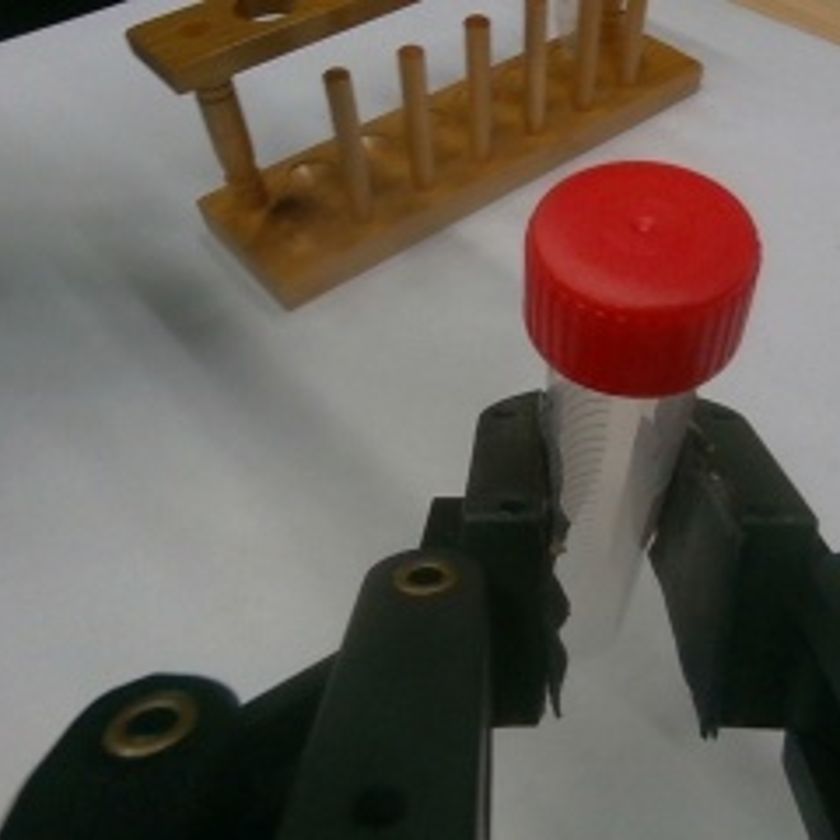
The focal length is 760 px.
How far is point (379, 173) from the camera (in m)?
0.32
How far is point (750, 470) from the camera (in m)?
0.08
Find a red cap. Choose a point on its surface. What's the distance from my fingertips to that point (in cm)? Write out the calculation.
Where the fingertips would meet: pixel (590, 463), depth ≈ 11.2 cm
Red cap: pixel (642, 236), depth ≈ 5.6 cm
Forward = object depth - fingertip depth = 5.6 - 11.2 = -5.6 cm
Right of the fingertips ≈ -0.1 cm
Down from the fingertips ≈ -2.0 cm
Straight-line distance = √(forward² + right² + down²) = √((-5.6)² + (-0.1)² + (-2.0)²) = 5.9 cm
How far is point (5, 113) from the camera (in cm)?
37.3
